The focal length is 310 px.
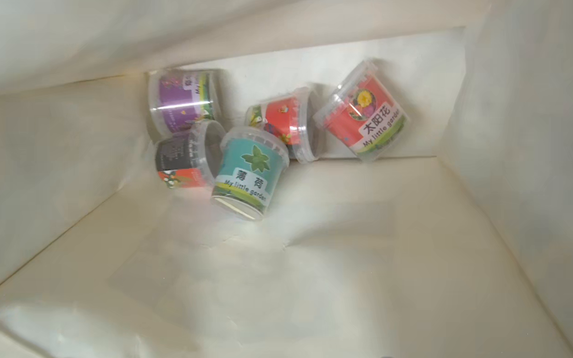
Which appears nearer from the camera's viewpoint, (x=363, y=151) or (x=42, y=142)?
(x=42, y=142)

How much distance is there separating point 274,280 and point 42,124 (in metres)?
0.22

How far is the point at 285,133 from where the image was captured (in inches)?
12.22

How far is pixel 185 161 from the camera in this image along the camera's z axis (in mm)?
308

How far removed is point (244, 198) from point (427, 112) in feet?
0.65

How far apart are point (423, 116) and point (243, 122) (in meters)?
0.19

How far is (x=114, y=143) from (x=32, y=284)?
0.15m

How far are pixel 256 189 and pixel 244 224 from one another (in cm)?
3.7

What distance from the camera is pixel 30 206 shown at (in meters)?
0.21

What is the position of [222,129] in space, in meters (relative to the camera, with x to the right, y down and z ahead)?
(-0.071, -0.049, 0.333)

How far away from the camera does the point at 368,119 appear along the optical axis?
29.6 centimetres

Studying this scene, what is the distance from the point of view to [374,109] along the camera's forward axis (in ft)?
0.97

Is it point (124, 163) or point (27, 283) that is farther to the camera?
point (124, 163)

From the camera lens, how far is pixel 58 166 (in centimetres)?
24.3

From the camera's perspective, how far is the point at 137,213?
0.31 meters

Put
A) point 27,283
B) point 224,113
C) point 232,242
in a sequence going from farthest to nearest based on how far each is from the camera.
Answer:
point 224,113 > point 232,242 > point 27,283

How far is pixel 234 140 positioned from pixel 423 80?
7.36 inches

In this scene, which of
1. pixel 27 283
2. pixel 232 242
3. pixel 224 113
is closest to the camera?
pixel 27 283

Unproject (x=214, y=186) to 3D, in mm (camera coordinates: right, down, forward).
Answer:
(-74, 8, 304)

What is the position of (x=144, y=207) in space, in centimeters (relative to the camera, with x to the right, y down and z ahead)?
(-15.6, 2.9, 31.6)

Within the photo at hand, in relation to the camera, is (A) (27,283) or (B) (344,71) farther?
(B) (344,71)

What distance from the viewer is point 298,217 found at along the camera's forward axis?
0.968ft

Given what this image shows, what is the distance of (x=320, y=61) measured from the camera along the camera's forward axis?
327mm
